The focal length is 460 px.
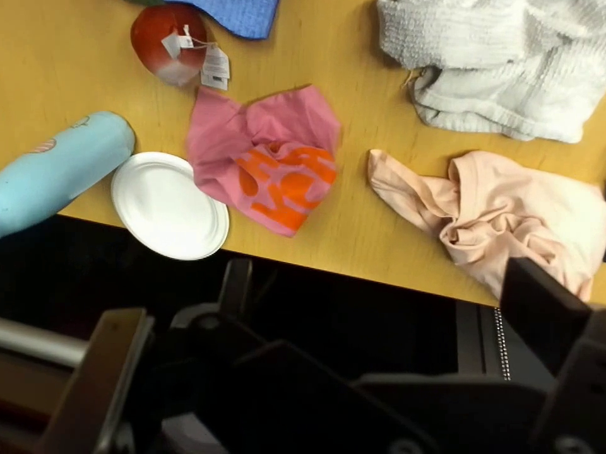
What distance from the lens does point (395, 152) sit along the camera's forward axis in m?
0.52

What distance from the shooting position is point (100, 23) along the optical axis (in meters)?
0.52

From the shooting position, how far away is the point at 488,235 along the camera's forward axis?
492mm

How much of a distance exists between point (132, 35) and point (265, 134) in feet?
0.54

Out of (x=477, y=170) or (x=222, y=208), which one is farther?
(x=222, y=208)

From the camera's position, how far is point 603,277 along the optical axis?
535mm

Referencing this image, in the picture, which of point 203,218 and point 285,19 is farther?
point 203,218

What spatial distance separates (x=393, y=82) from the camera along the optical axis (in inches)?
18.69

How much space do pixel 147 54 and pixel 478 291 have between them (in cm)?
47.0

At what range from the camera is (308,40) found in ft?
1.55

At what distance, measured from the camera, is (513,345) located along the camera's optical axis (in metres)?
0.60

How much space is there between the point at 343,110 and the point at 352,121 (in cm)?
1.5

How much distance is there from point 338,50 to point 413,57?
100 millimetres

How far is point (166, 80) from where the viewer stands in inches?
18.33

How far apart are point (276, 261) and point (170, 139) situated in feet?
0.75

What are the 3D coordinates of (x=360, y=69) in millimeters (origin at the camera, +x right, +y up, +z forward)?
(58, 162, 476)

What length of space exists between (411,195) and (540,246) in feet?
0.46

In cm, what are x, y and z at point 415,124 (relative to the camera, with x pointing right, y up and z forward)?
(11.9, 10.9, 49.4)

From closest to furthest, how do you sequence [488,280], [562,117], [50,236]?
[562,117] < [488,280] < [50,236]

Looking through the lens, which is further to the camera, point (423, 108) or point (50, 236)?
point (50, 236)

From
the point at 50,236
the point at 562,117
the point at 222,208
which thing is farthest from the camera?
the point at 50,236

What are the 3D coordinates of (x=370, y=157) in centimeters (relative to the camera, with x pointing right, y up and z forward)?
(7.6, 7.7, 51.8)

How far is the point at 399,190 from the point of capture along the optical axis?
20.36 inches
